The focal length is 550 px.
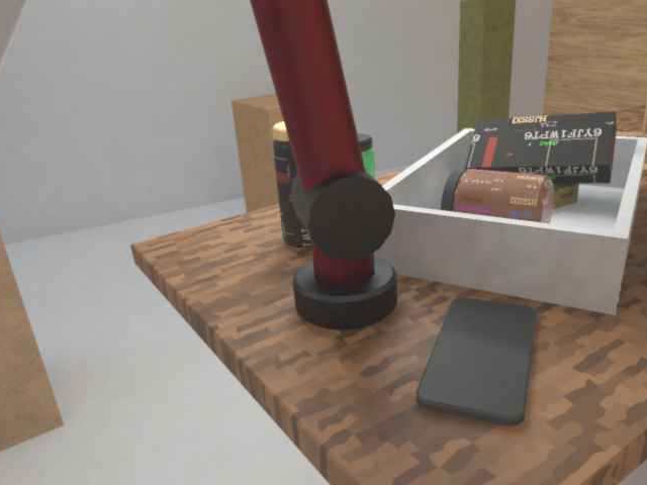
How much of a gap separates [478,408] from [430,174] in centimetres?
41.4

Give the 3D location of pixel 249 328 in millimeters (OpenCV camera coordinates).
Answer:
(-69, 80, 513)

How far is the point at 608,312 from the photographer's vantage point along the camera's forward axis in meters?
0.490

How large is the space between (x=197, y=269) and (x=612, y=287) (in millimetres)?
433

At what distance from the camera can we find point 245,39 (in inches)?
108.74

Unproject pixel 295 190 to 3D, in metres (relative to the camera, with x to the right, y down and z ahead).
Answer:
(-0.026, -0.048, 0.509)

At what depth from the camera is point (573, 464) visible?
0.338m

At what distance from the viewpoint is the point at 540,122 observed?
2.448 ft

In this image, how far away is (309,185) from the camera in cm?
46.8

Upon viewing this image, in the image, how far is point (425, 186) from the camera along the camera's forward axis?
2.381ft

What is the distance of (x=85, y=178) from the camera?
2.680m

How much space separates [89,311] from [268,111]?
956 millimetres

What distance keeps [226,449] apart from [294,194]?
0.974 meters

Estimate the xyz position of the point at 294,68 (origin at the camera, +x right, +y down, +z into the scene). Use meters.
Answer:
(-0.022, -0.133, 0.420)

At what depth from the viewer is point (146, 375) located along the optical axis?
1596 millimetres

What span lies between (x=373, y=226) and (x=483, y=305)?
0.433 ft

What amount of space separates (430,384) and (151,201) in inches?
104.02

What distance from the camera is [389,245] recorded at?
22.97 inches
